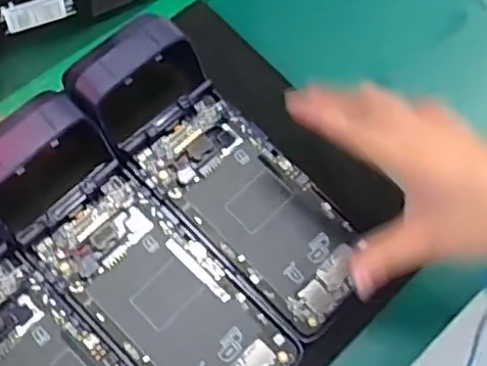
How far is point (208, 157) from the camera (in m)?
0.36
